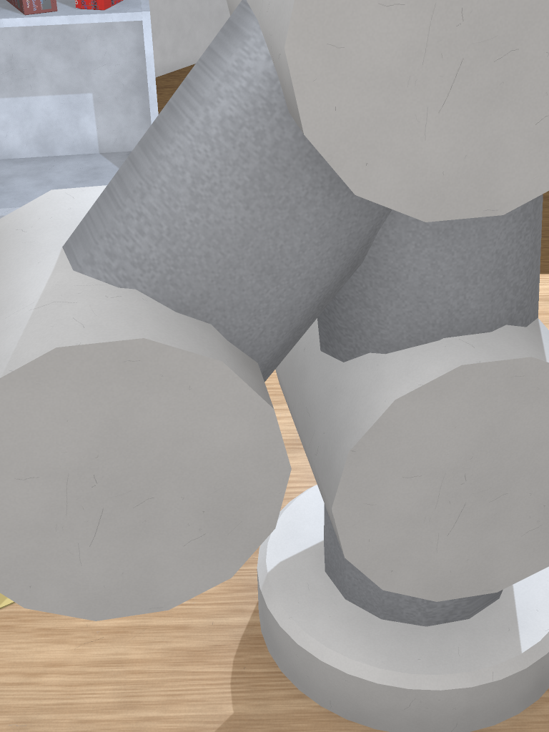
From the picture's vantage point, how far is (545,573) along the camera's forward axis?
1.422 ft

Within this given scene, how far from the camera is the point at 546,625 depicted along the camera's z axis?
409mm

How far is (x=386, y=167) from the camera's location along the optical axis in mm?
281

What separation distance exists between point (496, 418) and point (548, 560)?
74 mm

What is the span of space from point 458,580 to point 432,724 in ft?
0.22

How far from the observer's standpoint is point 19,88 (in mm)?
1657

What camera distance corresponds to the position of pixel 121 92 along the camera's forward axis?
1.68 meters

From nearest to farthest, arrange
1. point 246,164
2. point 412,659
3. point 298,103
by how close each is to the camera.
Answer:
point 298,103 → point 246,164 → point 412,659

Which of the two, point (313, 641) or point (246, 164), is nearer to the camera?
point (246, 164)

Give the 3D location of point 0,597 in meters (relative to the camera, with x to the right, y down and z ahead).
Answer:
(-0.129, 0.109, 0.475)

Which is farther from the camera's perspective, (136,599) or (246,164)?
(136,599)

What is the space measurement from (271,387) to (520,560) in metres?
0.27

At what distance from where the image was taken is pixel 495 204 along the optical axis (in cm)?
29.4

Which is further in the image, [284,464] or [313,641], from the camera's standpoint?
[313,641]

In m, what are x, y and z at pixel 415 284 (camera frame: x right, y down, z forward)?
(0.046, -0.026, 0.326)

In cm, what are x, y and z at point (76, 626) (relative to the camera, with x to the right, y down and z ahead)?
(-9.1, 11.9, 46.0)

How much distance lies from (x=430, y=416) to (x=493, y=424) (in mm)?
24

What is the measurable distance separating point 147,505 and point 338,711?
0.506 ft

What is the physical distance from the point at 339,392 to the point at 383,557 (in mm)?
62

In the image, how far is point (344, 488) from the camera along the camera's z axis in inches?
13.34

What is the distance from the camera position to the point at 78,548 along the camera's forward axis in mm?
312

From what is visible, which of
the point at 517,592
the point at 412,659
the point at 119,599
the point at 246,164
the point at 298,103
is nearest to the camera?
the point at 298,103

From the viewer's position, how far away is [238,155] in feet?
0.96
